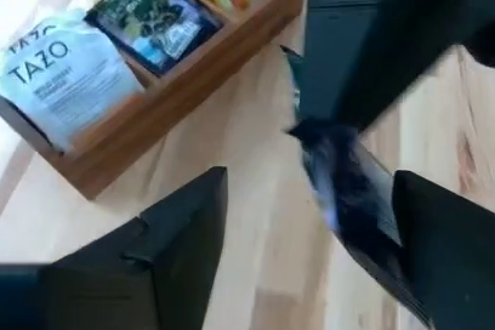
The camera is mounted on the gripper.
Are my fingertips within 0.1 m of the wooden tray at <183, 94>? Yes or no?
Answer: No
